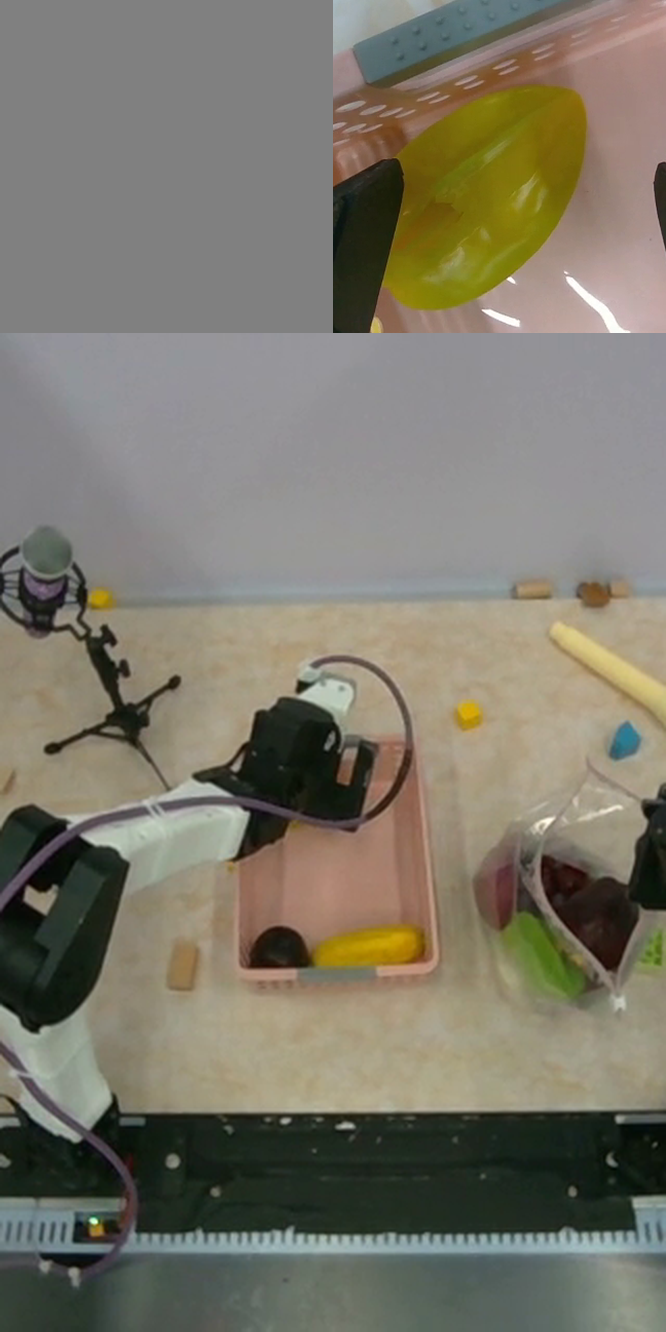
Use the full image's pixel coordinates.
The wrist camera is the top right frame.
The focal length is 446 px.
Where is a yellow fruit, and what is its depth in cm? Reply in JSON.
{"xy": [493, 190], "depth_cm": 14.1}
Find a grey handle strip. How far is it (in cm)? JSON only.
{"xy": [504, 5], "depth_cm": 11.0}
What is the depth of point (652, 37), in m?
0.189
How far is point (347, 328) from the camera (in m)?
0.107
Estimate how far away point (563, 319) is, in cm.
19.4
